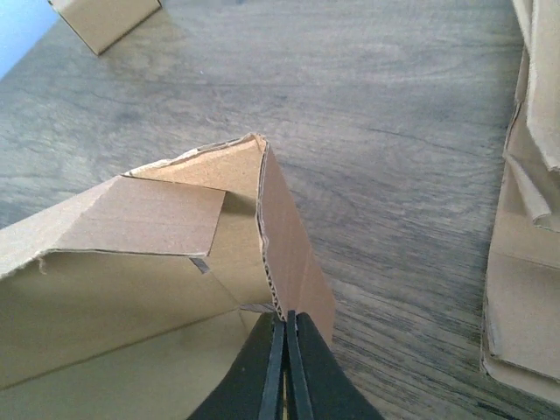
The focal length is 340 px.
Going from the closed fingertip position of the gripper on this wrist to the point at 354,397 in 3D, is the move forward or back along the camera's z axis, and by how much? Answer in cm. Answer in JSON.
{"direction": "back", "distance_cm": 4.1}

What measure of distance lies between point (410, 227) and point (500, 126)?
0.088 m

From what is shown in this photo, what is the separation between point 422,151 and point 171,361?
19.7cm

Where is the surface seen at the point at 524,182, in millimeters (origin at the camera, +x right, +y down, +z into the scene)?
(115, -13, 158)

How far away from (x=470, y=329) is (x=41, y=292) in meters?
0.199

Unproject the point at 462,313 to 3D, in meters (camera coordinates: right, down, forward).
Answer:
(0.091, 0.051, 0.167)

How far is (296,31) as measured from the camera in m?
0.332

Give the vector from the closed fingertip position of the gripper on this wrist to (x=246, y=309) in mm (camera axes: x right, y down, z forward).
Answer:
(-19, 20, 93)

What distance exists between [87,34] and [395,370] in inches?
19.60

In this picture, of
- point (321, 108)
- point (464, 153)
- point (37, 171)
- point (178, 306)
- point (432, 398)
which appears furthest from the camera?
point (37, 171)

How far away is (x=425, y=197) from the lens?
20.4cm

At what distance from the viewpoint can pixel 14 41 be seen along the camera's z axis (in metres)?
0.582

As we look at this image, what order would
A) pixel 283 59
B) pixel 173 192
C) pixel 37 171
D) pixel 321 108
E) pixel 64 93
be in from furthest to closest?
pixel 64 93 > pixel 37 171 > pixel 283 59 > pixel 321 108 > pixel 173 192

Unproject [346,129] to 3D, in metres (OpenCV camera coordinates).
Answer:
(0.050, -0.059, 0.250)

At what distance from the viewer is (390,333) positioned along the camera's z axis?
0.174m

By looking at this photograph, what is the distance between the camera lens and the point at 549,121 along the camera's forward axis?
162 millimetres

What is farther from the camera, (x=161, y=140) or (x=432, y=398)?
(x=161, y=140)

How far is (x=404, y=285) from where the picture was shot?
7.21 inches

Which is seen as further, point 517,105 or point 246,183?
point 517,105

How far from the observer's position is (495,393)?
148 millimetres

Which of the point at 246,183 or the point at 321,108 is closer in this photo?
the point at 246,183

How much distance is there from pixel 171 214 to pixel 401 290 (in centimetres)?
13.3

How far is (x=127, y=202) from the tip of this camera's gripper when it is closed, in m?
0.060

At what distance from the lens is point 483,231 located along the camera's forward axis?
183 millimetres

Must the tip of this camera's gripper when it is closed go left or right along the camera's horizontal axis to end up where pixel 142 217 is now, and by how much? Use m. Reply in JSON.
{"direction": "left", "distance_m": 0.041}

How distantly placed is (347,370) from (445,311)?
58mm

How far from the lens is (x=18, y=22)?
1.910 ft
